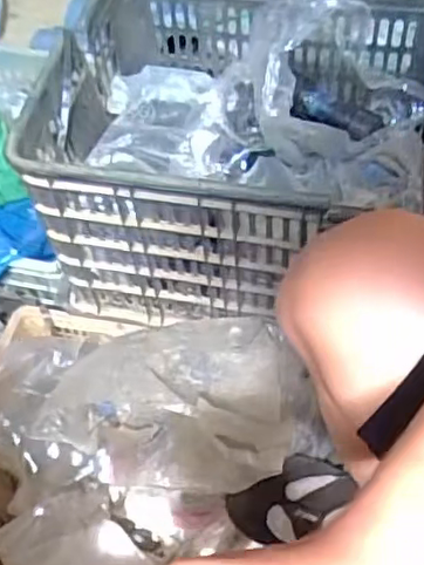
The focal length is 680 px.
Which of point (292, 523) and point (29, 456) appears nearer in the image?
point (292, 523)

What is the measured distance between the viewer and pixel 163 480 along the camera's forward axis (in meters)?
0.696

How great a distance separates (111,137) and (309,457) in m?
0.459

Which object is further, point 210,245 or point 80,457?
point 80,457

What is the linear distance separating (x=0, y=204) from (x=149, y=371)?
1.458 feet

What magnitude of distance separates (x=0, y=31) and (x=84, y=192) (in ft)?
3.991

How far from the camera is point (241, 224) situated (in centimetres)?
69.0

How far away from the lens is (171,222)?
717mm

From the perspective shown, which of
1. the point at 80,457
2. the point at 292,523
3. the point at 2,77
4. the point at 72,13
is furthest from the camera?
the point at 72,13

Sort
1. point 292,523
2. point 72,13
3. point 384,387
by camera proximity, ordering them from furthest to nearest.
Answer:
point 72,13 → point 292,523 → point 384,387

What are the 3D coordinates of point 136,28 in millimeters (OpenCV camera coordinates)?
(-100, -336, 940)

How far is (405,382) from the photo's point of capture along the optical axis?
383mm

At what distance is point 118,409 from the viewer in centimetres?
76.7

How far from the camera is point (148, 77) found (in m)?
0.951

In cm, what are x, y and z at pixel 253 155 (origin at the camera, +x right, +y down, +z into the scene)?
(4.8, -14.5, 79.9)

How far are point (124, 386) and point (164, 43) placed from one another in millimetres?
482

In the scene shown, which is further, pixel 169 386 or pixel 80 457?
pixel 80 457

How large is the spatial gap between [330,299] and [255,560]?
198 mm

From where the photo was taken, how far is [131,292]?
2.793ft

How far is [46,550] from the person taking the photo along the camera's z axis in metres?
0.706

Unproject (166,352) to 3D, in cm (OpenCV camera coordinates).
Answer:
(-5.2, 8.2, 78.4)

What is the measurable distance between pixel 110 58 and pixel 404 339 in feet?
2.180

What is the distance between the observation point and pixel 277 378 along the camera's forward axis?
0.731 meters
